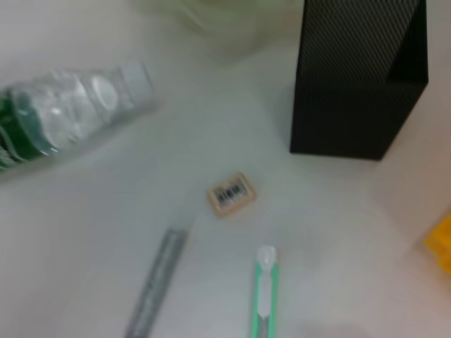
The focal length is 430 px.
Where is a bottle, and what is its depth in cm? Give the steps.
Position in the image: (63, 113)
Edge pixels: (57, 71), (80, 143)
Apparent size = sqrt((80 - 57)**2 + (143 - 71)**2) = 76 px
Actual size ~ 5.8 cm
Depth = focal length * actual size / apparent size = 430 * 5.8 / 76 = 32.8 cm
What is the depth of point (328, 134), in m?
0.298
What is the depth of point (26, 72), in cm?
38.2
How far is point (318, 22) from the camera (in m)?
0.285
